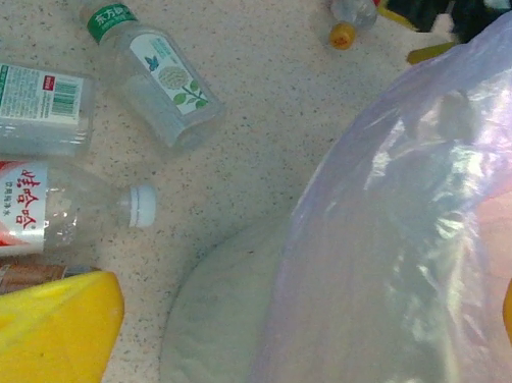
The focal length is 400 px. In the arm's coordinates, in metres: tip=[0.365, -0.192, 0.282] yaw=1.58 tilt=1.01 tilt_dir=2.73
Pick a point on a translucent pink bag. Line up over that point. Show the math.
Translucent pink bag: pixel (439, 212)
Where the gripper would land: (122, 312)
Error right in the image ≈ 0.014 m
Error up in the image ≈ 0.017 m
Image right, in the arm's axes = (cos(yaw), sin(yaw)) = (cos(1.58), sin(1.58)) = (-0.009, 1.000)
Image up, in the arm's axes = (-sin(yaw), cos(yaw)) = (-1.000, -0.009)
Move = error right × image right + error up × image up = 0.014 × (-0.009, 1.000) + 0.017 × (-1.000, -0.009) = (-0.017, 0.014) m
Target = tip + move = (0.365, -0.192) + (-0.017, 0.014) = (0.348, -0.178) m
Length of the move = √((-0.017)² + 0.014²) = 0.022 m
Already lined up (within 0.02 m)? 0.022 ≥ 0.02, so no
